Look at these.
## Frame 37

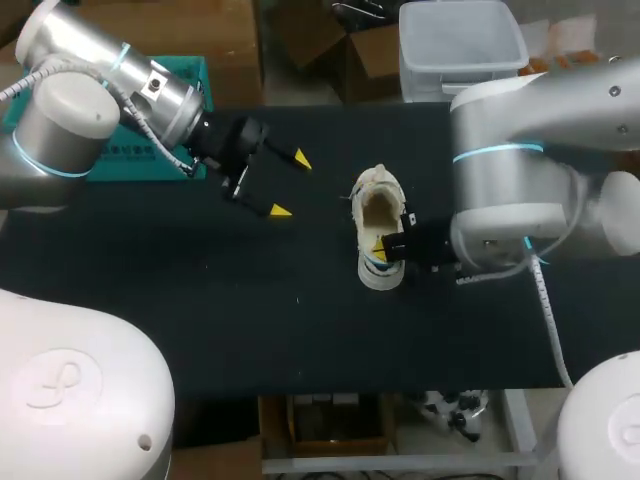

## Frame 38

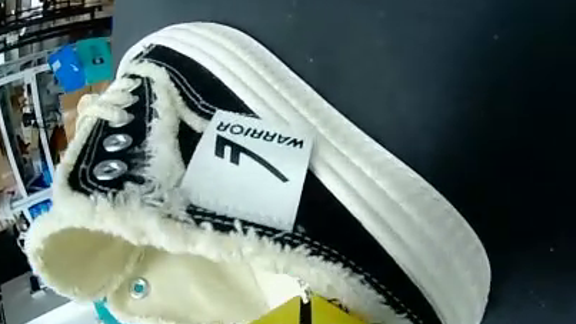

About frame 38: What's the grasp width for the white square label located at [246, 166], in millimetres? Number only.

34

